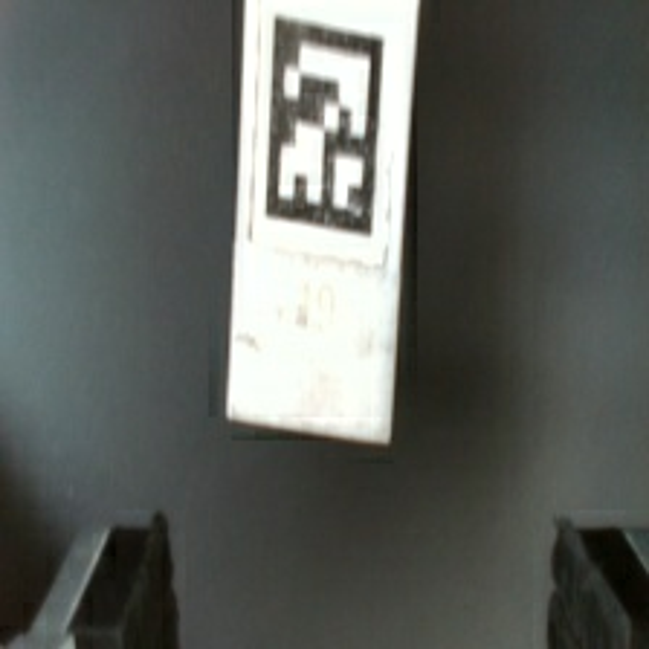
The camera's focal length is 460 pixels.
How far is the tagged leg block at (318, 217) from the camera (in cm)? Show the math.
True size ≈ 3.0 cm
Edge pixels: (237, 213), (402, 223)
Size in the image = √((402 − 237)² + (223 − 213)²) = 165 px
Distance = focal length × true size ÷ size in the image = 460 × 3.0 ÷ 165 = 8.4 cm
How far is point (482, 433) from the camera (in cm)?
11.9
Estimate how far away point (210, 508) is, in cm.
11.5
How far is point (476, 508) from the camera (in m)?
0.119
